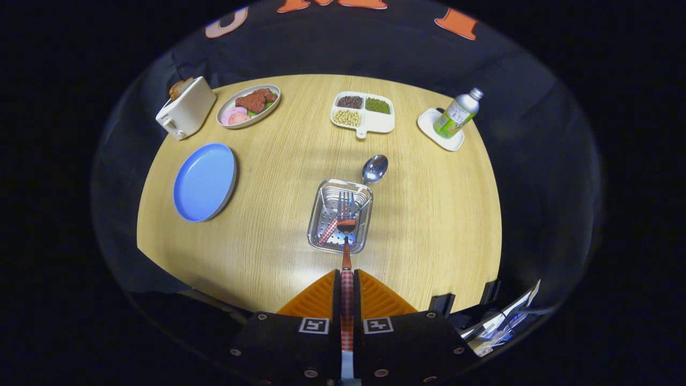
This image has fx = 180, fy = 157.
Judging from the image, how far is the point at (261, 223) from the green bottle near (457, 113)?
around 484 millimeters
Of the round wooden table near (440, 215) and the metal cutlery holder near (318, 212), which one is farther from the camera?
the round wooden table
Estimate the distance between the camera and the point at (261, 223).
around 300 millimeters
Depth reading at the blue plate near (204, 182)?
around 308 millimeters
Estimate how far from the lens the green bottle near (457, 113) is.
around 283 millimeters
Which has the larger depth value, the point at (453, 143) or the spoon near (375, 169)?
the point at (453, 143)
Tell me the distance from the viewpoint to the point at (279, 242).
around 293 millimeters
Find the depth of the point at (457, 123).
around 307 millimeters
